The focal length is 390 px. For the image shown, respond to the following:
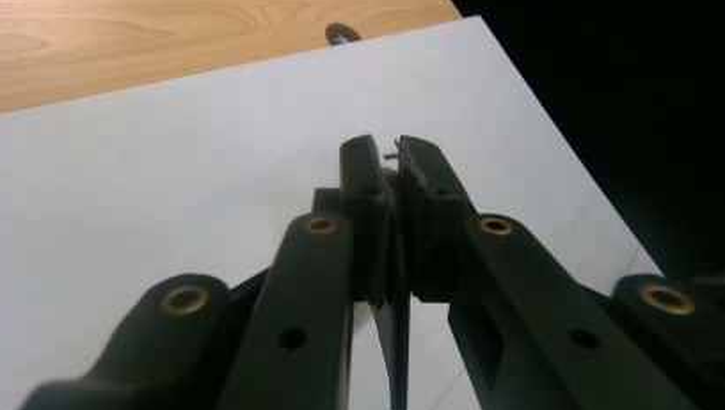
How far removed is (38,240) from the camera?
19.7cm

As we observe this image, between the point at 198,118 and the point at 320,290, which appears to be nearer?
the point at 320,290

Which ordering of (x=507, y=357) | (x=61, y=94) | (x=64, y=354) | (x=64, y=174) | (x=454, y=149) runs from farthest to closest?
(x=454, y=149), (x=61, y=94), (x=64, y=174), (x=64, y=354), (x=507, y=357)

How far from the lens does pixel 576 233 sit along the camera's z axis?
46.3cm

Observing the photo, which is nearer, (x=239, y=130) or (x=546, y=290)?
(x=546, y=290)

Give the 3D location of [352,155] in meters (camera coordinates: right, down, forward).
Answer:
(-0.003, -0.014, 0.110)

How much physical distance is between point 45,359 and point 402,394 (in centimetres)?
18.0

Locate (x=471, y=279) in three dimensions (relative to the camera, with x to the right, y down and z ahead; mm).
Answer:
(22, 15, 76)

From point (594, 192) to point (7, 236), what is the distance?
23.47 inches

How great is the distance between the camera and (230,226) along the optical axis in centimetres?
25.2

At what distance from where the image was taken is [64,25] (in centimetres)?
26.6

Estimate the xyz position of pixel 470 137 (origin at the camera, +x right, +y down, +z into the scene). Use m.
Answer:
(0.118, -0.074, 0.425)

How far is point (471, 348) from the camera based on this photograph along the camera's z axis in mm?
78

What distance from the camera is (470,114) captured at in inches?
17.41

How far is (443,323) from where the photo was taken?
12.21 inches

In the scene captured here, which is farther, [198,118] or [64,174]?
[198,118]

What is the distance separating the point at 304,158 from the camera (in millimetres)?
303

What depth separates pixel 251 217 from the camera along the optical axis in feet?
0.860

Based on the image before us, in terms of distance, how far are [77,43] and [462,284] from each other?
314 mm

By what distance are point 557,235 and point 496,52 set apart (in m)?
0.263

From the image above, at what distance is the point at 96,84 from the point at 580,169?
551 mm

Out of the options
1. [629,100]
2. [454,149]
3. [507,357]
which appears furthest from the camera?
[629,100]

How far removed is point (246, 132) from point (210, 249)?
0.308ft
